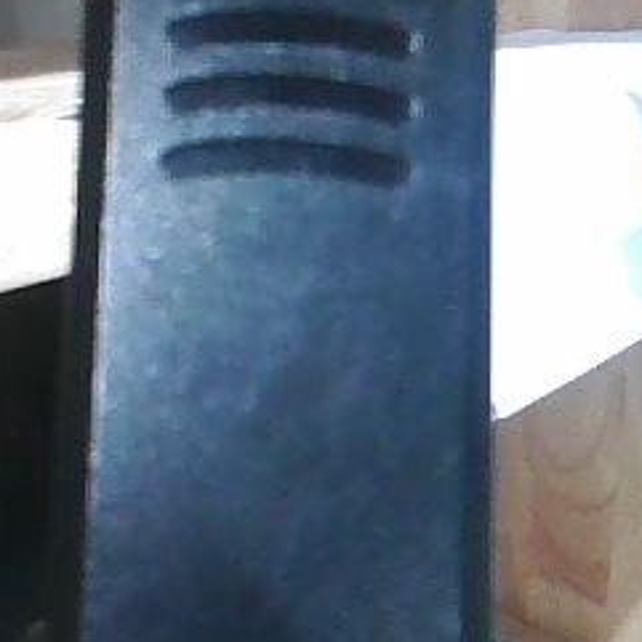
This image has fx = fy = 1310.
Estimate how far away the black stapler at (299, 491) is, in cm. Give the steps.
Actual span: about 2.9 cm
Edge pixels: (65, 491), (488, 491)
Apparent span = 488 - 65 = 423 px
Distance = focal length * actual span / apparent span = 1310 * 2.9 / 423 = 9.0 cm
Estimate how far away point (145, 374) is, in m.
0.090
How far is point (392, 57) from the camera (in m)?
0.093
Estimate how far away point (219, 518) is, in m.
0.090
